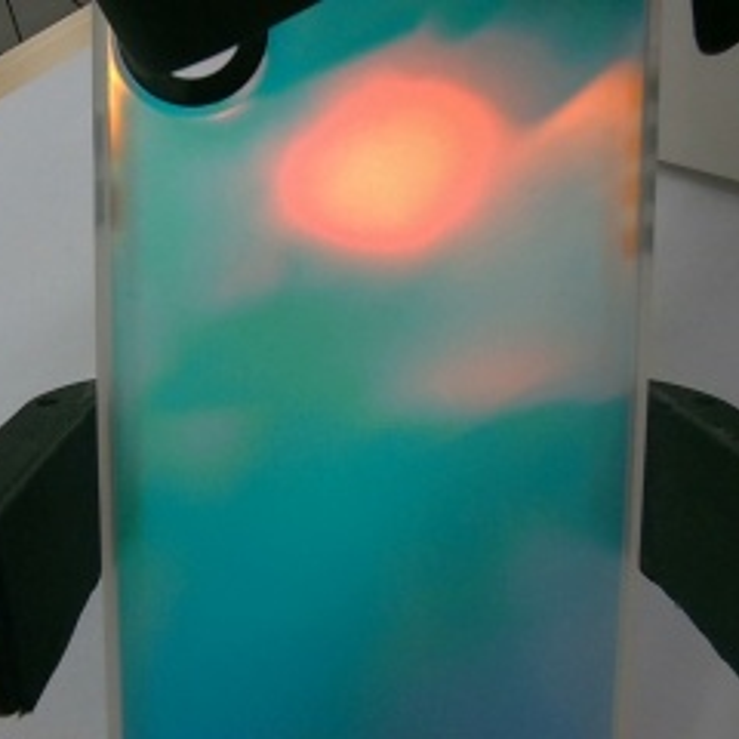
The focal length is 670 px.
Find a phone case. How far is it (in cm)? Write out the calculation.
Pixel: (374, 401)
Endpoints: (100, 369), (635, 369)
Size in the image = 635 − 100 = 535 px
Real size ≈ 6.1 cm
Distance from the camera = focal length × real size / size in the image = 670 × 6.1 / 535 = 7.6 cm
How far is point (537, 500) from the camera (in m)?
0.078
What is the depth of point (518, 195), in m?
0.073
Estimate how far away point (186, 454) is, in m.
0.076
